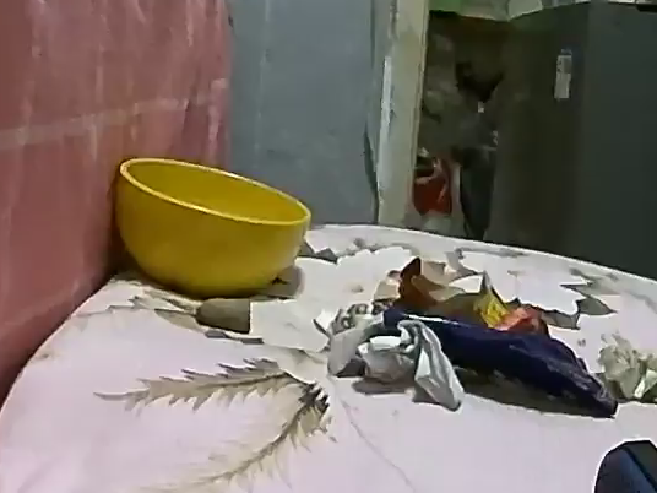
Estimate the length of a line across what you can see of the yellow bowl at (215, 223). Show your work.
True size: about 12.4 cm
Edges: (115, 203), (295, 260)
Size in pixels = sqrt((295 - 115)^2 + (260 - 203)^2) = 189 px
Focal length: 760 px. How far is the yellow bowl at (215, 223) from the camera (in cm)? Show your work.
Depth = focal length * true size / size in pixels = 760 * 12.4 / 189 = 49.9 cm
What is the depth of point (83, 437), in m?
0.30
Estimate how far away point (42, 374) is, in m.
0.35
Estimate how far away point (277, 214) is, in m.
0.56
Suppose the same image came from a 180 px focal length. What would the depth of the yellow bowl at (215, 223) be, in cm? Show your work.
Depth = focal length * true size / size in pixels = 180 * 12.4 / 189 = 11.8 cm
